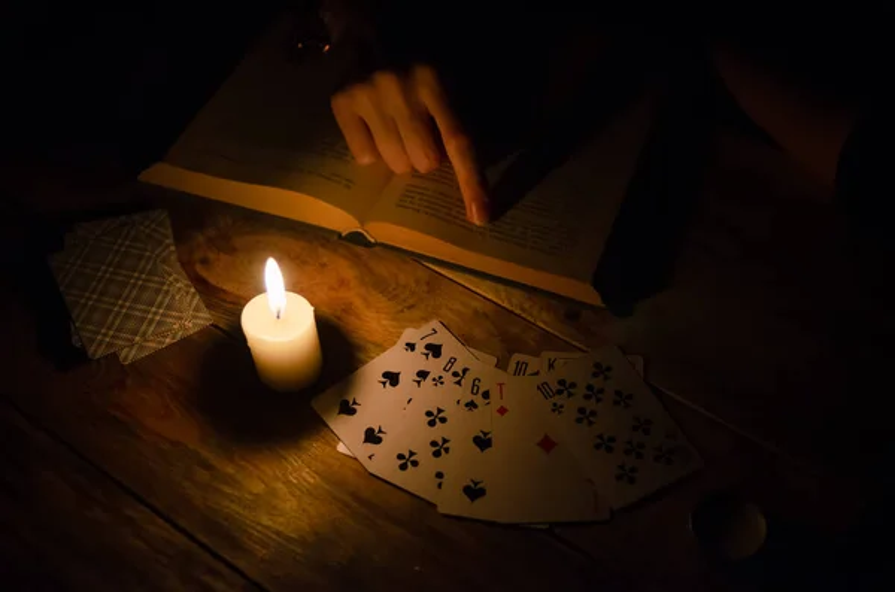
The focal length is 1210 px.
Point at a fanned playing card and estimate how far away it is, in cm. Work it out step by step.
Position in the image: (519, 465)
Endpoints: (481, 376), (552, 521)
Size in the image = √((552 - 481)² + (521 - 376)²) = 161 px
Real size ≈ 8.5 cm
Distance from the camera = focal length · real size / size in the image = 1210 · 8.5 / 161 = 63.9 cm
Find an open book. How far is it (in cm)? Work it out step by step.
Position in the image: (391, 209)
Endpoints: (185, 133), (610, 227)
Size in the image = √((610 - 185)² + (227 - 133)²) = 435 px
Real size ≈ 26.4 cm
Distance from the camera = focal length · real size / size in the image = 1210 · 26.4 / 435 = 73.4 cm
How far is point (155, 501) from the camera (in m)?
0.634
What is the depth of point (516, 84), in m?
0.800
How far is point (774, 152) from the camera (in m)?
0.771
